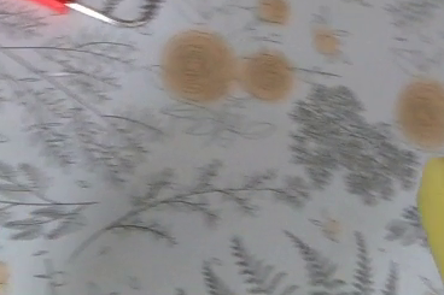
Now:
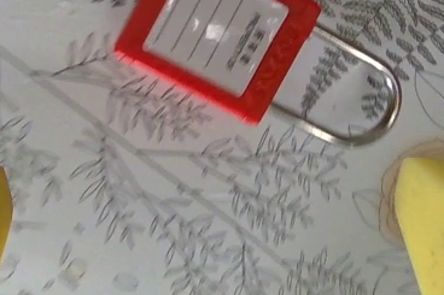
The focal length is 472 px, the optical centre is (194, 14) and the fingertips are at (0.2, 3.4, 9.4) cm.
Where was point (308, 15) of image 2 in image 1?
out of view
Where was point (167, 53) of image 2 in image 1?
out of view
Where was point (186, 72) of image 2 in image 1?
out of view
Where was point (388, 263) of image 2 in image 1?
[175, 113]
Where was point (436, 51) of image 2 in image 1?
out of view
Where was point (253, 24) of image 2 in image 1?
out of view
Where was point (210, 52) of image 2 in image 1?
out of view
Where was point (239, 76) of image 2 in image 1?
out of view
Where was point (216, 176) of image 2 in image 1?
[55, 61]
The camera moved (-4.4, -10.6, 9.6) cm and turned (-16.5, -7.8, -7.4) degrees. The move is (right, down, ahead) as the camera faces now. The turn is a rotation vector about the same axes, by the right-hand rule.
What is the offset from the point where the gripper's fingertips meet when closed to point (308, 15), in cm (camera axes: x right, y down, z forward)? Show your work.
In image 1: out of view, so can't triangulate
Depth: about 12.8 cm
Right of the camera = (x - centre x) * depth / focal length = (308 - 194) * 12.8 / 472 = 3.1 cm
Down from the camera = (y - centre y) * depth / focal length = (15 - 14) * 12.8 / 472 = 0.0 cm
From the fingertips = (right, down, depth) - fingertips = (3.1, 0.0, 12.8) - (0.2, 3.4, 9.4) = (2.9, -3.4, 3.4) cm
If I closed now, would that point be between the fingertips? no
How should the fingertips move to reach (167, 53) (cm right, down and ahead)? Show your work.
In image 1: out of view, so can't triangulate
Depth: about 12.4 cm
Right of the camera = (x - centre x) * depth / focal length = (167 - 194) * 12.4 / 472 = -0.7 cm
Down from the camera = (y - centre y) * depth / focal length = (53 - 14) * 12.4 / 472 = 1.0 cm
From the fingertips = (right, down, depth) - fingertips = (-0.7, 1.0, 12.4) - (0.2, 3.4, 9.4) = (-0.9, -2.4, 3.0) cm
If I closed now, would that point be between the fingertips? no
